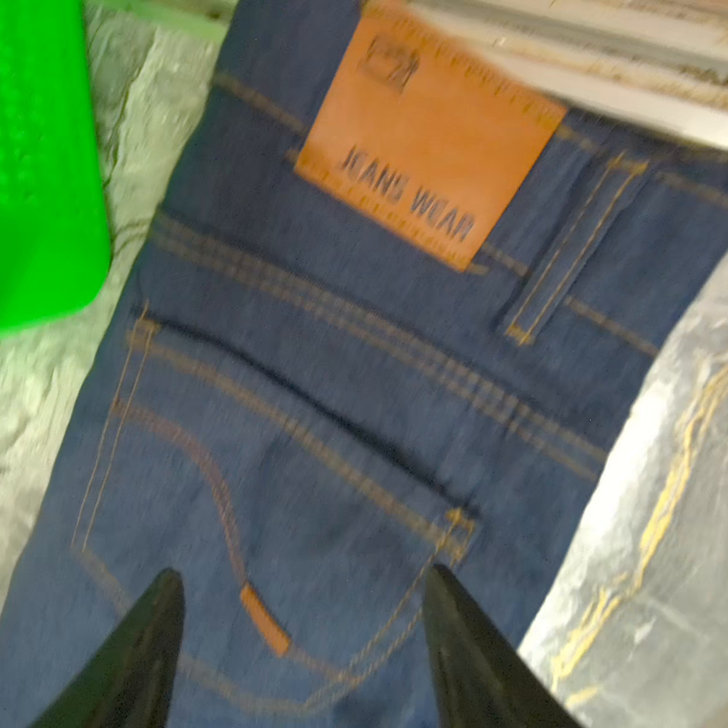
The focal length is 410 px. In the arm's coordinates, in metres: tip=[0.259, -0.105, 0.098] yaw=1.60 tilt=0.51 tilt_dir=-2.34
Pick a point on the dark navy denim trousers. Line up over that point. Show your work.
Dark navy denim trousers: pixel (346, 413)
Spot straight below the gripper: (376, 476)
Error right in the image ≈ -0.014 m
Error up in the image ≈ 0.022 m
Image right, in the arm's axes = (cos(yaw), sin(yaw)) = (cos(1.60), sin(1.60)) = (-0.029, 1.000)
Image up, in the arm's axes = (-sin(yaw), cos(yaw)) = (-1.000, -0.029)
Move = error right · image right + error up · image up = -0.014 · (-0.029, 1.000) + 0.022 · (-1.000, -0.029) = (-0.022, -0.015) m
Goal = tip + move = (0.259, -0.105) + (-0.022, -0.015) = (0.237, -0.120) m
Distance to move = √((-0.022)² + (-0.015)²) = 0.027 m
Lined up already (within 0.02 m)? 0.027 ≥ 0.02, so no
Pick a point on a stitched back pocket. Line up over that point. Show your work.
Stitched back pocket: pixel (233, 489)
Spot straight below the gripper: (376, 476)
Error right in the image ≈ -0.066 m
Error up in the image ≈ -0.015 m
Image right, in the arm's axes = (cos(yaw), sin(yaw)) = (cos(1.60), sin(1.60)) = (-0.029, 1.000)
Image up, in the arm's axes = (-sin(yaw), cos(yaw)) = (-1.000, -0.029)
Move = error right · image right + error up · image up = -0.066 · (-0.029, 1.000) + (-0.015) · (-1.000, -0.029) = (0.017, -0.066) m
Goal = tip + move = (0.259, -0.105) + (0.017, -0.066) = (0.276, -0.171) m
Distance to move = √(0.017² + (-0.066)²) = 0.068 m
Lined up already (within 0.02 m)? 0.068 ≥ 0.02, so no
